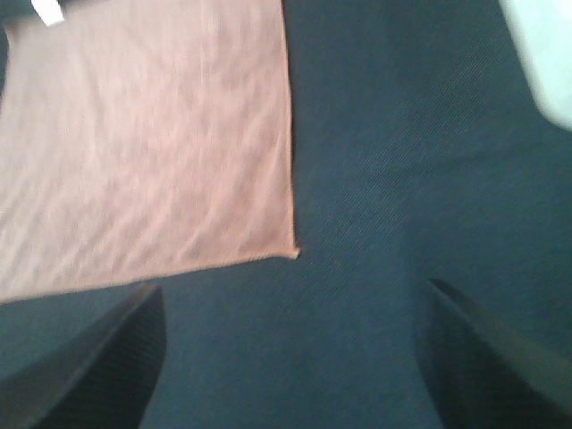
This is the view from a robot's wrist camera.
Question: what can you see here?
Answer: a cloth, a dark surface, gripper fingers and a pale object at the edge

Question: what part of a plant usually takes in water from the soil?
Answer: the roots

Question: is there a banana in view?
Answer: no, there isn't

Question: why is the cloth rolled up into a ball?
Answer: it isn't rolled up, it's spread out flat.

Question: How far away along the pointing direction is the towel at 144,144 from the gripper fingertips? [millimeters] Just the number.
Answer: 293

